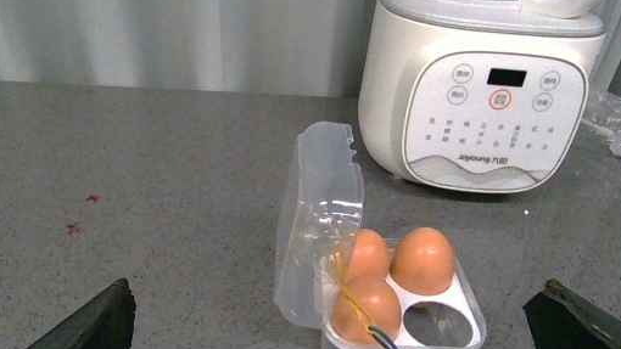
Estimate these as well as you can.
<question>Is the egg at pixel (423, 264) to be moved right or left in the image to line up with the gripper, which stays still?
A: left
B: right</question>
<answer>A</answer>
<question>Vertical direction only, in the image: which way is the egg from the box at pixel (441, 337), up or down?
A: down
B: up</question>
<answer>B</answer>
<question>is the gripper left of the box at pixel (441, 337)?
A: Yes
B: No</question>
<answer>A</answer>
